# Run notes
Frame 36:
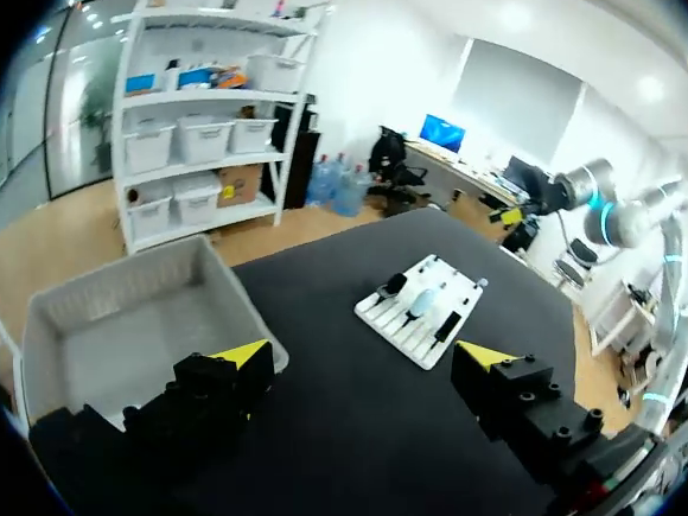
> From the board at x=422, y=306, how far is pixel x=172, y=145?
154.6 centimetres
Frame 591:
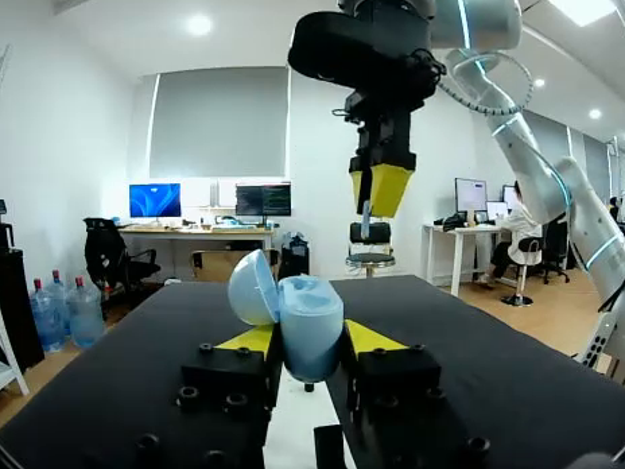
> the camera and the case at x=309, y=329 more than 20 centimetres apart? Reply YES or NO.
NO
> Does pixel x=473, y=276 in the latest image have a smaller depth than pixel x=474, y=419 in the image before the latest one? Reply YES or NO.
NO
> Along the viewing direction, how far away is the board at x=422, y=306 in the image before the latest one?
37.6 centimetres
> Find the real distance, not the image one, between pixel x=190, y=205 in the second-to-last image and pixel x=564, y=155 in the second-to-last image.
341.8 centimetres
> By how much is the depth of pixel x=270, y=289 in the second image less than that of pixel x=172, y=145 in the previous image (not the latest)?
99.6 centimetres
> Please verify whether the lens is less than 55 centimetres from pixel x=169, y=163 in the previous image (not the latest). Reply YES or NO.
NO
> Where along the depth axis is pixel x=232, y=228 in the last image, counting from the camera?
225.3 centimetres
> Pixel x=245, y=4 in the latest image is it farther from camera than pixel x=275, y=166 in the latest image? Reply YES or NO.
NO
